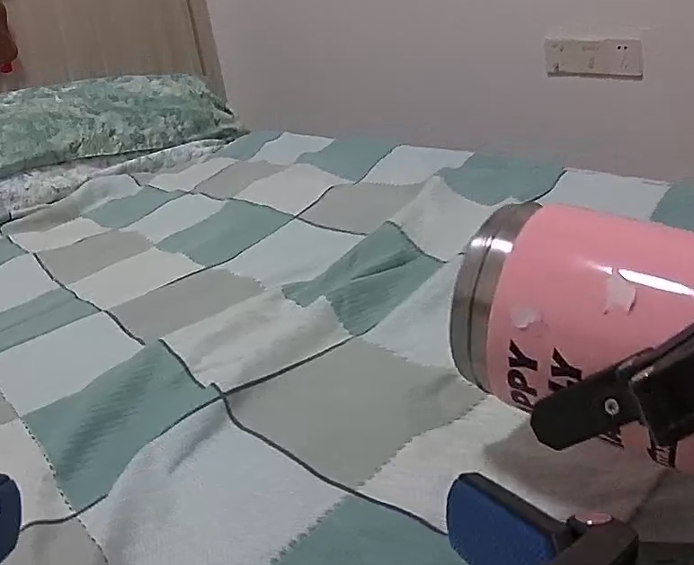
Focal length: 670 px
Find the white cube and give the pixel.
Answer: I can't spot any white cube.
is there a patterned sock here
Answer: No.
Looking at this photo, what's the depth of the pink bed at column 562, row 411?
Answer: I don't see a pink bed.
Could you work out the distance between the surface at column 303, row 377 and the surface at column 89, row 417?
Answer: 0.119 metres.
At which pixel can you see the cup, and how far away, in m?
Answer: column 599, row 335, 0.209 metres
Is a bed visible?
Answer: Yes.
